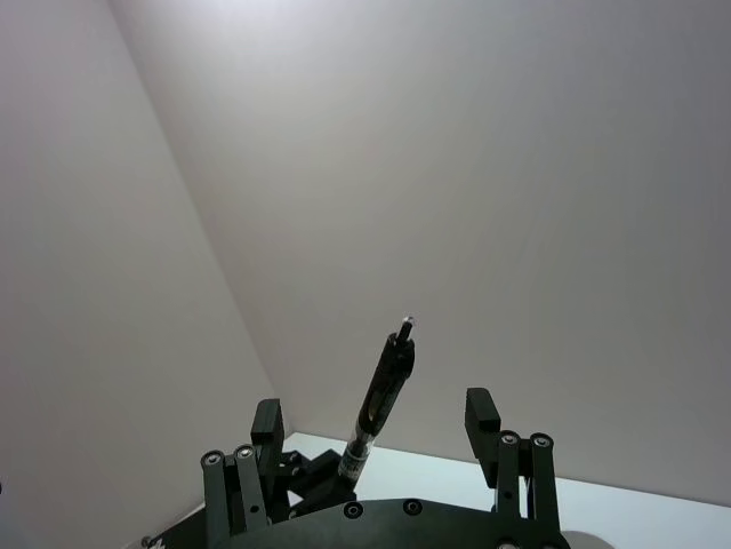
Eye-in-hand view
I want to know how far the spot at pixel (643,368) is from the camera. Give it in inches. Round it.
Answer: 19 inches.
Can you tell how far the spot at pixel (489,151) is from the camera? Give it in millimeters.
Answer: Around 495 millimeters.
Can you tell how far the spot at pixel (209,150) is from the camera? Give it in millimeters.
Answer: Roughly 807 millimeters.
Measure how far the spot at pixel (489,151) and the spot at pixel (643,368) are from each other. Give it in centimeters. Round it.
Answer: They're about 29 centimeters apart.
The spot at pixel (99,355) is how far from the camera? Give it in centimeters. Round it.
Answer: 68 centimeters from the camera.
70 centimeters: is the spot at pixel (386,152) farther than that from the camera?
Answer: No
